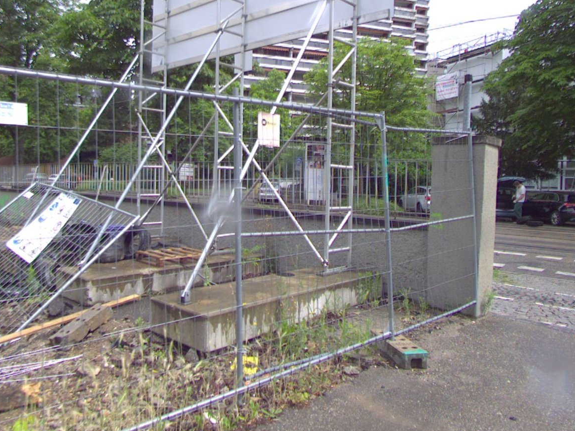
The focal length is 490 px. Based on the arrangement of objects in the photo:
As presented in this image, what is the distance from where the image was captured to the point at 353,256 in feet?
22.4

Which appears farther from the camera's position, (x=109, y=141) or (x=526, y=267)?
(x=109, y=141)

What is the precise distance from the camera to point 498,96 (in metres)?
28.2

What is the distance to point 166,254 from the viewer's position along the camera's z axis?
23.5ft

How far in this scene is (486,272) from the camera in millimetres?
9638

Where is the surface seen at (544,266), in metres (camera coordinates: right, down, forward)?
(5.30, 0.99, 11.14)

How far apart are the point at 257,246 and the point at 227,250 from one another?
756mm

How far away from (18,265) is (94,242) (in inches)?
38.9

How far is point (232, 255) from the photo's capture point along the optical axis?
289 inches

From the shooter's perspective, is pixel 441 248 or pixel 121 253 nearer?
pixel 441 248

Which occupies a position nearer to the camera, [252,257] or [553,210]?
[252,257]

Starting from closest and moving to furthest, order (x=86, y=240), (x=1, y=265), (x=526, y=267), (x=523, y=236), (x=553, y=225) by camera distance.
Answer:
(x=86, y=240), (x=1, y=265), (x=526, y=267), (x=523, y=236), (x=553, y=225)

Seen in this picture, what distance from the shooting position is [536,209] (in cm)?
2402

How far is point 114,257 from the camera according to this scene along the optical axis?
6.22 metres

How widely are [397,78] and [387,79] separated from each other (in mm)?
744

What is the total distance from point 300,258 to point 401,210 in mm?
1681

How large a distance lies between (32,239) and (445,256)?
5.23 metres

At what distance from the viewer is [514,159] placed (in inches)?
1159

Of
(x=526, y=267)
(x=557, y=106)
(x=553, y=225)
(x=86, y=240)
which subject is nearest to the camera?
(x=86, y=240)

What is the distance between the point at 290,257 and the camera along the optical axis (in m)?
7.50

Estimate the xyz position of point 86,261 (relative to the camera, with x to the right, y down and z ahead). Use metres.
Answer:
(-2.66, 0.58, 6.32)

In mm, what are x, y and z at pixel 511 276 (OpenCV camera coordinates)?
(3988, 1038, 9581)

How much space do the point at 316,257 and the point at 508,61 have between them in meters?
19.3
